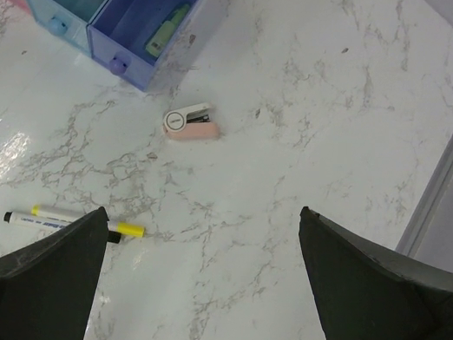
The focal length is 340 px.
**How far across, left or right, is the small pale pink plastic stapler from the jaws in millimeters? Just the number. Use signs: + is right.**
-19

**From the fingertips, how far forward (along the gripper axis) is the small pale pink plastic stapler in millimeters? Just the number.**
222

